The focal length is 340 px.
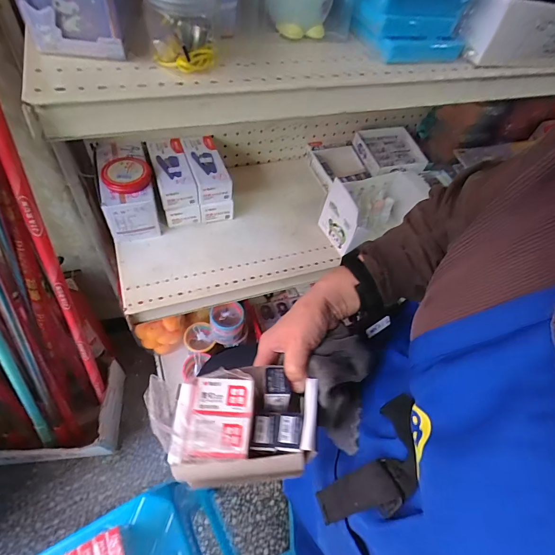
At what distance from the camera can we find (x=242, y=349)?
2.159 feet

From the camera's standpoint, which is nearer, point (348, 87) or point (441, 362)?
point (441, 362)

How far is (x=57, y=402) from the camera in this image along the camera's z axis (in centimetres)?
79.6

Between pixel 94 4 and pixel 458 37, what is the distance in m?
0.358

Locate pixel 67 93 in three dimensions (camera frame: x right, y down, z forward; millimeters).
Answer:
(-163, -142, 266)

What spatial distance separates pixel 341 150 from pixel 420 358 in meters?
0.594

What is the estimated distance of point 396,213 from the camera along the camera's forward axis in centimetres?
67.0

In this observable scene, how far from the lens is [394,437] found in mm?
306

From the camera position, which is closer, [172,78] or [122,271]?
[172,78]

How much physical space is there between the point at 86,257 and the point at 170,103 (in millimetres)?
656

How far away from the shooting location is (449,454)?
21.5cm

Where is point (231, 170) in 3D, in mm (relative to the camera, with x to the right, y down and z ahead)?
(-101, -234, 746)

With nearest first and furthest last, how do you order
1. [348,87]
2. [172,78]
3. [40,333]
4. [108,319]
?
1. [172,78]
2. [348,87]
3. [40,333]
4. [108,319]

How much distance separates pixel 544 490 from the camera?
163 mm

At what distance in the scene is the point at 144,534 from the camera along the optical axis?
0.467 m

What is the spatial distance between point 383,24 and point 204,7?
0.561ft

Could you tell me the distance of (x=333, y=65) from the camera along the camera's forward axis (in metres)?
0.344

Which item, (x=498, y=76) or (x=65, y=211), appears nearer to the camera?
(x=498, y=76)

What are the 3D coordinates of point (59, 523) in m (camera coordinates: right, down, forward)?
(-0.522, 0.591, 0.820)

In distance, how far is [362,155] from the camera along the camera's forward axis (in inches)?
28.34

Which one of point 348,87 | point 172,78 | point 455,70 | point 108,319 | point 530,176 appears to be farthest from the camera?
point 108,319

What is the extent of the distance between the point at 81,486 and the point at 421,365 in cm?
98.1

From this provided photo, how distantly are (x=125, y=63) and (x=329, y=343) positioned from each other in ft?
1.071
